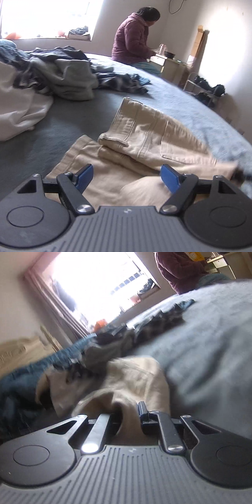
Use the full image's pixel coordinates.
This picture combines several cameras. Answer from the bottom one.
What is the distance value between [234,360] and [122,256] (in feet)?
9.71

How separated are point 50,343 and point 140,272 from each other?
82.01 inches

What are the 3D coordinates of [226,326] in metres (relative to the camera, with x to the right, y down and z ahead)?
(0.216, -0.110, 0.243)

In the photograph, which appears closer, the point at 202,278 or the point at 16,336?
the point at 202,278

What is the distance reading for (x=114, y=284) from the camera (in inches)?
94.73

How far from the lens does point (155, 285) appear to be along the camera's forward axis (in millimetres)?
2047

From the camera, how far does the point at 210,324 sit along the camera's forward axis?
29.6cm

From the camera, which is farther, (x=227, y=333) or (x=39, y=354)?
(x=39, y=354)

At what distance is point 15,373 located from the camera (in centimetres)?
106.8

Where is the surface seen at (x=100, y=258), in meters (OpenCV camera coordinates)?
(-0.532, -2.276, 2.024)

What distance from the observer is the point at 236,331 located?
0.21 meters

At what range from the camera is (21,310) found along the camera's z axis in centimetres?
159.0

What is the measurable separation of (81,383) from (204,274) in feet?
4.18

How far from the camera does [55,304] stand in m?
2.06

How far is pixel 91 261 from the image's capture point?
2.05 metres

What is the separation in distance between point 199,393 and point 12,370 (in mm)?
1700

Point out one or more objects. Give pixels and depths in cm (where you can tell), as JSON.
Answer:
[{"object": "bed", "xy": [227, 348], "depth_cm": 19.3}, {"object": "trousers", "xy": [130, 376]}, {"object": "blue duvet", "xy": [23, 383], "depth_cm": 87.0}, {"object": "headboard", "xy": [4, 356]}]
